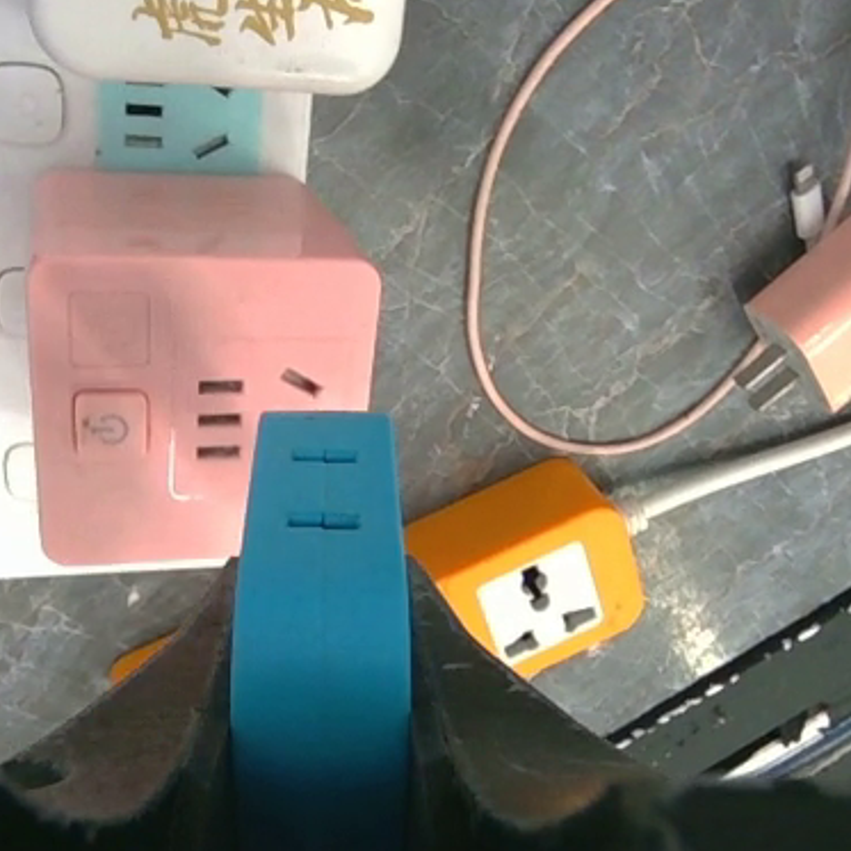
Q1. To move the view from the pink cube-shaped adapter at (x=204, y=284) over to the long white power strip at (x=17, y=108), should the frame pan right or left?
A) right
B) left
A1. B) left

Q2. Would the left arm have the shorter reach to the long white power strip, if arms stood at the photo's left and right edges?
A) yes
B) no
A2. A) yes

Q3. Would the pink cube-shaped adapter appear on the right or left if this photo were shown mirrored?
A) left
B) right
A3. B) right

